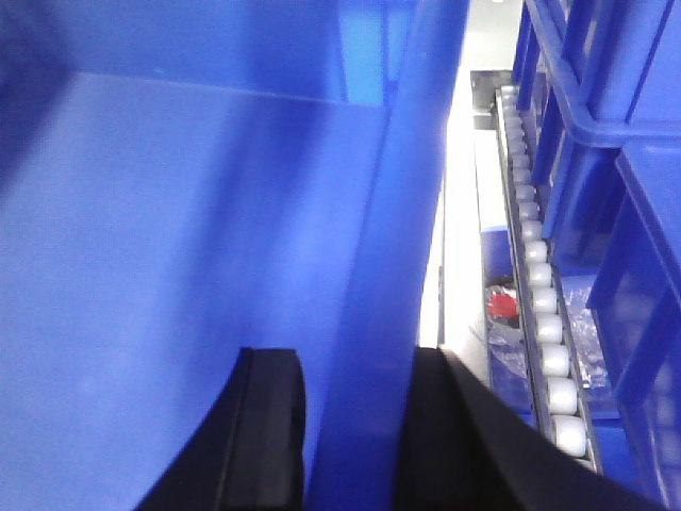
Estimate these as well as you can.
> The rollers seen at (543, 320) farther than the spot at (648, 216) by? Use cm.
15.9 cm
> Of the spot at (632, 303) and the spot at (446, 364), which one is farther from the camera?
the spot at (632, 303)
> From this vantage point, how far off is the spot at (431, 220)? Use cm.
13.1 cm
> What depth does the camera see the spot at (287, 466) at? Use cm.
7.7 cm
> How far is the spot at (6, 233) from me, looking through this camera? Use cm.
28.8 cm
